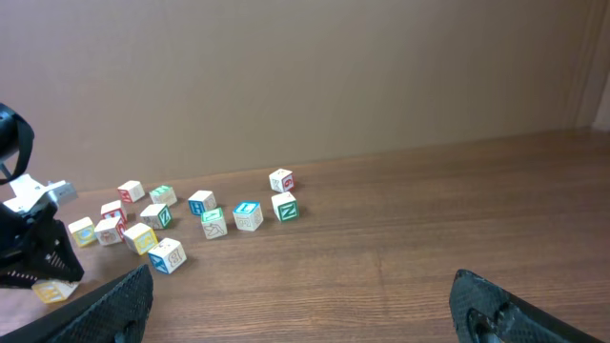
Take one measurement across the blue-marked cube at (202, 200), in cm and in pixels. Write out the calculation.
Actual size ≈ 4.2 cm
Edges: (190, 207), (214, 195)
Apparent size = √((214 - 190)² + (207 - 195)²) = 27 px
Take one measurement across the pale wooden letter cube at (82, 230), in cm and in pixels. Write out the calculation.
Actual size ≈ 3.9 cm
Edges: (78, 221), (89, 243)
Apparent size = √((89 - 78)² + (243 - 221)²) = 25 px
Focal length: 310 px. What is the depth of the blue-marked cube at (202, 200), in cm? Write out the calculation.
Depth = focal length × actual size / apparent size = 310 × 4.2 / 27 = 48.2 cm
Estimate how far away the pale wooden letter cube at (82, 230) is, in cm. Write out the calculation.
Depth = focal length × actual size / apparent size = 310 × 3.9 / 25 = 48.4 cm
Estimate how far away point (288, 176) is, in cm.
52.8
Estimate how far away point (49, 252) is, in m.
0.34
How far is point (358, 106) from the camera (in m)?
0.59
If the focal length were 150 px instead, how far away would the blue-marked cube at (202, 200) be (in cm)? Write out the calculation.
Depth = focal length × actual size / apparent size = 150 × 4.2 / 27 = 23.3 cm
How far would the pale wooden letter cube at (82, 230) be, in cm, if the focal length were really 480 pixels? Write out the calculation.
Depth = focal length × actual size / apparent size = 480 × 3.9 / 25 = 74.9 cm
